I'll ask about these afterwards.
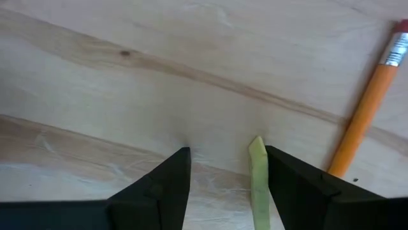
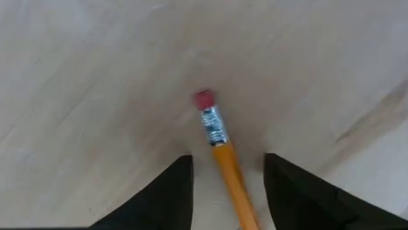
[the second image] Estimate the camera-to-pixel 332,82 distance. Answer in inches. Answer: 3.9 inches
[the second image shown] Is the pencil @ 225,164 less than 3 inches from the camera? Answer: no
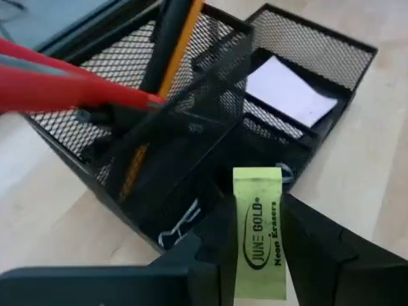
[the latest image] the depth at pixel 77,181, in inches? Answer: 8.2 inches
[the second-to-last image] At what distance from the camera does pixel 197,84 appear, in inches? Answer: 3.8 inches
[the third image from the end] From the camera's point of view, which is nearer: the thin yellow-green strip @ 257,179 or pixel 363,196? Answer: pixel 363,196
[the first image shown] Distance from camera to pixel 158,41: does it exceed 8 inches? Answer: no
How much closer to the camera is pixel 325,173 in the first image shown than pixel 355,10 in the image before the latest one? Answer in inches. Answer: 0.8 inches
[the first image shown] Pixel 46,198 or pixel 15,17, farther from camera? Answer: pixel 46,198
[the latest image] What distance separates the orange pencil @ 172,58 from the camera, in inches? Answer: 5.6 inches
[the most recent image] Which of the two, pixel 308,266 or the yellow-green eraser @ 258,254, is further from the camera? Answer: the yellow-green eraser @ 258,254
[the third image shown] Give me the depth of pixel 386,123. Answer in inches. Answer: 8.9 inches
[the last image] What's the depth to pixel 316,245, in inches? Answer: 2.6 inches
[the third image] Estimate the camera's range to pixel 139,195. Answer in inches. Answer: 5.9 inches
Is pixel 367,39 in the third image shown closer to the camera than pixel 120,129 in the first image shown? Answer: no
